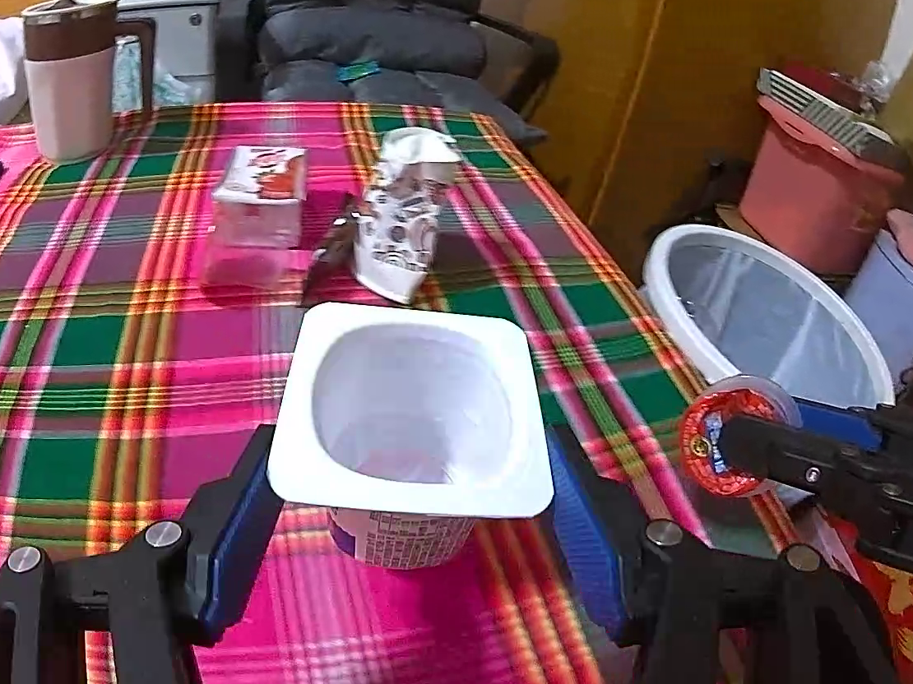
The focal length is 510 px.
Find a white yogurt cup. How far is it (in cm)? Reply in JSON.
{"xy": [414, 400], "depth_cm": 13.2}
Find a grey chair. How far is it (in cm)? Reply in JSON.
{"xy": [373, 6], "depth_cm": 80.9}
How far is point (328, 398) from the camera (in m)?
0.122
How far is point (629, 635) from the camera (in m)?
0.058
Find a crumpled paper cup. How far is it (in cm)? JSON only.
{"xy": [406, 219], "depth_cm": 25.7}
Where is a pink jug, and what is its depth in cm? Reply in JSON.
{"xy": [69, 88], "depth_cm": 30.3}
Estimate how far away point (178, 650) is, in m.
0.049
